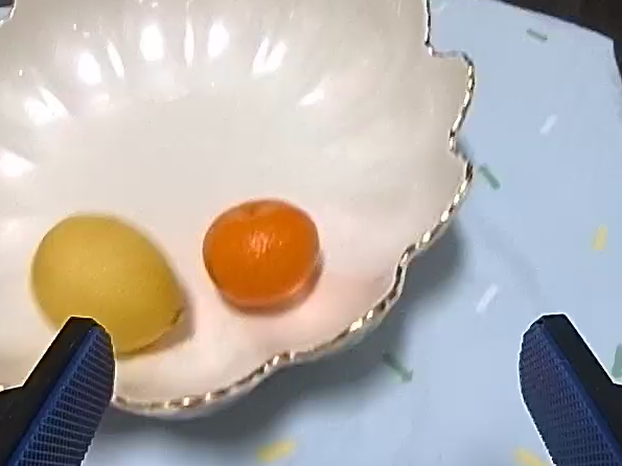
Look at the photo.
Say the dimpled yellow lemon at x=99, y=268 is blown leftward. Does it drift toward the edge or the middle of the image?
the edge
Sweeping your gaze from the left side of the picture, which of the tangerine at x=262, y=258 or the dimpled yellow lemon would you notice earlier?
the dimpled yellow lemon
